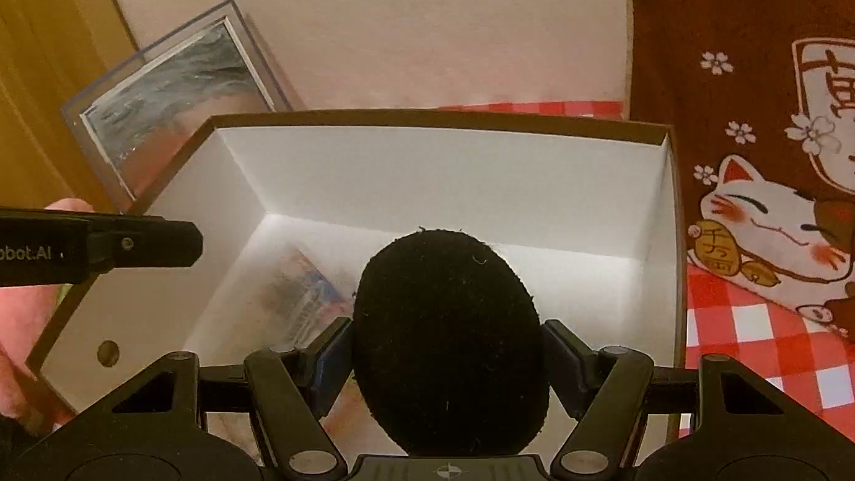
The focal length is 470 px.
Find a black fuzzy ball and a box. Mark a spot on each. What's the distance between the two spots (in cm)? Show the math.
Black fuzzy ball: at (447, 338), depth ≈ 12.0 cm
Box: at (578, 201), depth ≈ 28.2 cm
Offset across the image ≈ 9.2 cm
Depth offset = 28.2 - 12.0 = 16.2 cm
Total distance = √(offset across the image² + depth offset²) = √(9.2² + 16.2²) = 18.6 cm
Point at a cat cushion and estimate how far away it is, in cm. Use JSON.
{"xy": [788, 22], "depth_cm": 15.2}
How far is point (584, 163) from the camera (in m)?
0.259
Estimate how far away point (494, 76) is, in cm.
45.8
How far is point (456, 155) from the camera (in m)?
0.288
